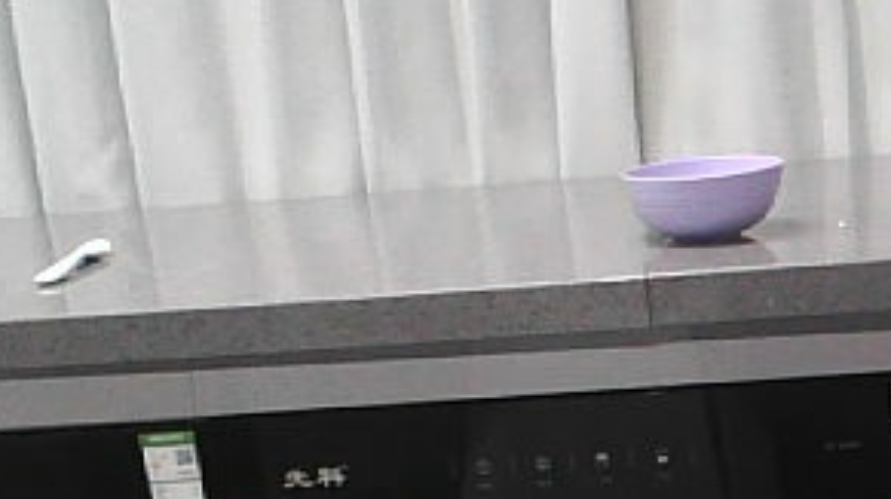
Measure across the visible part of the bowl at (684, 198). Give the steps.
True size ≈ 11.5 cm
Edges: (633, 201), (777, 194)
Size in the image = √((777 − 633)² + (201 − 194)²) = 144 px
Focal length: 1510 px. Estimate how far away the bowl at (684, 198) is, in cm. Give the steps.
Distance = focal length × true size ÷ size in the image = 1510 × 11.5 ÷ 144 = 120.6 cm
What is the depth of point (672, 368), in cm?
114.9
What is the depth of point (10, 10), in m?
1.70
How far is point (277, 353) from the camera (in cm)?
113.8
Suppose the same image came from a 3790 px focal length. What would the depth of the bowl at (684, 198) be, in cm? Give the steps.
Distance = focal length × true size ÷ size in the image = 3790 × 11.5 ÷ 144 = 302.7 cm
